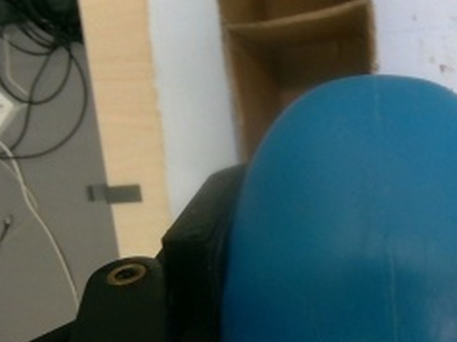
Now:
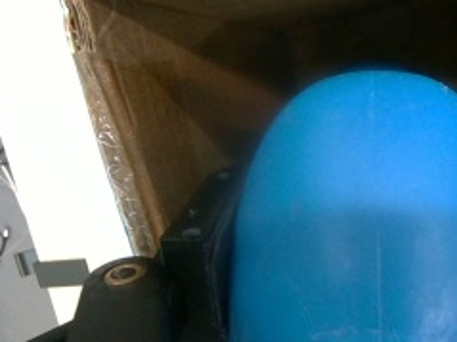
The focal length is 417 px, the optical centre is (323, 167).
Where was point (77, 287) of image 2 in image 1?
[132, 203]
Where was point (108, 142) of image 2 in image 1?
[227, 70]
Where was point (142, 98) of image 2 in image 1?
[235, 60]
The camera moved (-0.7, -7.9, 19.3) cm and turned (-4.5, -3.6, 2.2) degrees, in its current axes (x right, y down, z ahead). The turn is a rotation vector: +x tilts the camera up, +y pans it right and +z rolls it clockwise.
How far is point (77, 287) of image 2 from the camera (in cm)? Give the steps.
In image 1: (132, 203)
Lens distortion: small
With the camera's turn undone = (132, 203) rotated by (4.5, 3.6, -2.2) degrees = (164, 176)
Disparity in y = 176 − 287 = -111 px
Pixels from centre = 176 − 167 = 9 px
Depth = (focal length × move down − pixels from centre × move ahead) / disparity = (417 × (-7.9) − 9 × 19.3) / (-111) = (-3294.3 − 173.7) / (-111) = -3468 / (-111) = 31.2 cm
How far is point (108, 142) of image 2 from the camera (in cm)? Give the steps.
In image 1: (227, 70)
Lens distortion: small
With the camera's turn undone = (227, 70) rotated by (4.5, 3.6, -2.2) degrees = (248, 40)
Disparity in x = 248 − 108 = 140 px
Pixels from centre = 248 − 323 = -75 px
Depth = (focal length × move right − pixels from centre × move ahead) / disparity = (417 × (-0.7) − (-75) × 19.3) / 140 = (-291.9 − (-1447.5)) / 140 = 1155.6 / 140 = 8.3 cm
